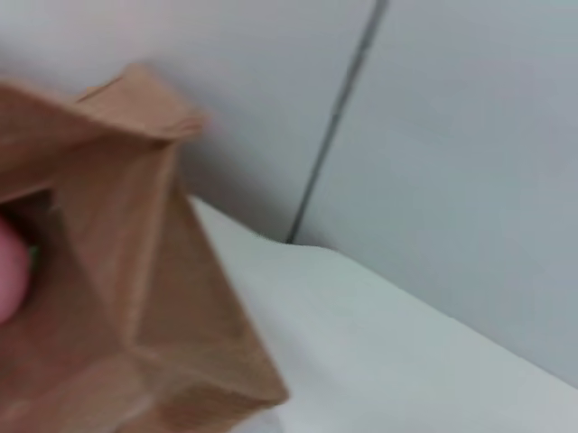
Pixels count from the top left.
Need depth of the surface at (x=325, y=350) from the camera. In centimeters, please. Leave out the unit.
35.7
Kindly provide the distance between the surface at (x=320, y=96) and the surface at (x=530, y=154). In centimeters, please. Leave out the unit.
12.1
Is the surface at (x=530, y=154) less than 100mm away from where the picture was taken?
no
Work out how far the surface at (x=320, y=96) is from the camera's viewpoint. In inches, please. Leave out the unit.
12.8
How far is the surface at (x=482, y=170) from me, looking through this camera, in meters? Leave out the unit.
0.304
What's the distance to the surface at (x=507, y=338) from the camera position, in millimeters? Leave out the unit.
380
